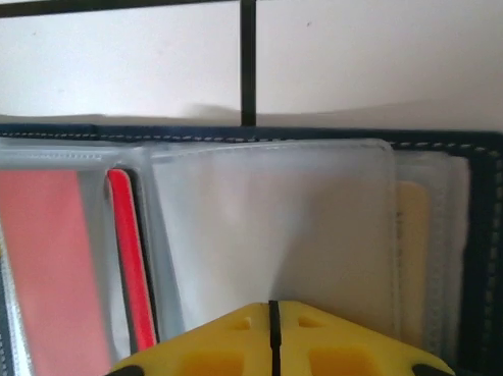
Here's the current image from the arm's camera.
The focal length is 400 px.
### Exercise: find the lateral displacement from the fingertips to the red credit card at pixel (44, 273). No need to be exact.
left: 7 cm

